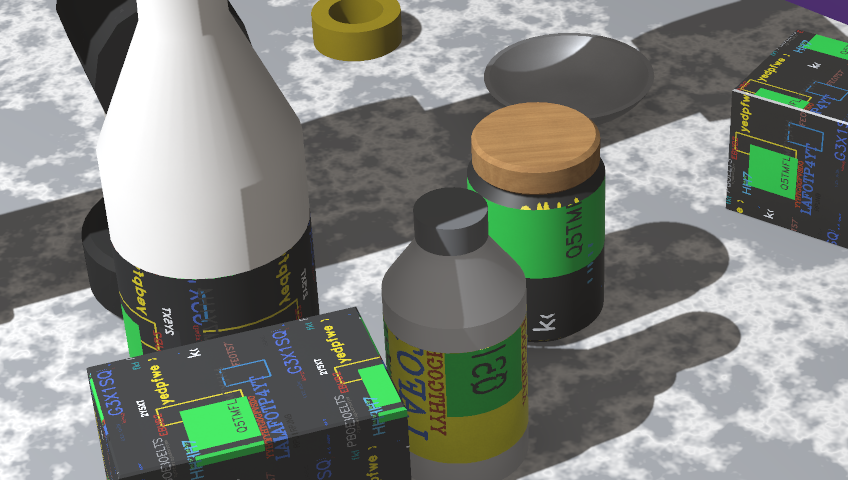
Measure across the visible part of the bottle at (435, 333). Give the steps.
Actual size: about 5.8 cm
Edges: (384, 335), (526, 332)
Size in the image = sqrt((526 - 384)^2 + (335 - 332)^2) = 142 px
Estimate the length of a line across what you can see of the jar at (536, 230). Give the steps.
Actual size: about 11.0 cm
Edges: (536, 102), (536, 341)
Size in the image = 341 - 102 = 239 px
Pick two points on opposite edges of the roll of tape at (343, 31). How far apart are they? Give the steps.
Actual size: about 5.1 cm
Edges: (312, 31), (401, 31)
Size in the image = 401 - 312 = 89 px
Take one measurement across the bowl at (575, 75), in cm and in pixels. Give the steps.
Actual size: about 9.0 cm
Edges: (491, 59), (648, 90)
Size in the image = sqrt((648 - 491)^2 + (90 - 59)^2) = 160 px
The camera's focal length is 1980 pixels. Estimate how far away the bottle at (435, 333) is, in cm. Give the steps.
Depth = focal length * actual size / size in the image = 1980 * 5.8 / 142 = 80.9 cm
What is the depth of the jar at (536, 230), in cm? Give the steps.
Depth = focal length * actual size / size in the image = 1980 * 11.0 / 239 = 91.1 cm
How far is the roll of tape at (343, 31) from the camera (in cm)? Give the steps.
Depth = focal length * actual size / size in the image = 1980 * 5.1 / 89 = 113.5 cm
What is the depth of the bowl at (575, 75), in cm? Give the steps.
Depth = focal length * actual size / size in the image = 1980 * 9.0 / 160 = 111.4 cm
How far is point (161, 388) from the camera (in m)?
0.66
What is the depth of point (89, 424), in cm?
88.8
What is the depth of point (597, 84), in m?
1.10
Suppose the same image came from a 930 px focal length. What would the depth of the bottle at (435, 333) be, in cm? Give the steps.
Depth = focal length * actual size / size in the image = 930 * 5.8 / 142 = 38.0 cm
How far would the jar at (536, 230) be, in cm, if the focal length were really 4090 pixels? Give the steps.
Depth = focal length * actual size / size in the image = 4090 * 11.0 / 239 = 188.2 cm
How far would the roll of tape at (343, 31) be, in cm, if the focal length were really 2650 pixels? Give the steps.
Depth = focal length * actual size / size in the image = 2650 * 5.1 / 89 = 151.9 cm
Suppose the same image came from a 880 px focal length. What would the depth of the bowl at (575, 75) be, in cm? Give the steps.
Depth = focal length * actual size / size in the image = 880 * 9.0 / 160 = 49.5 cm
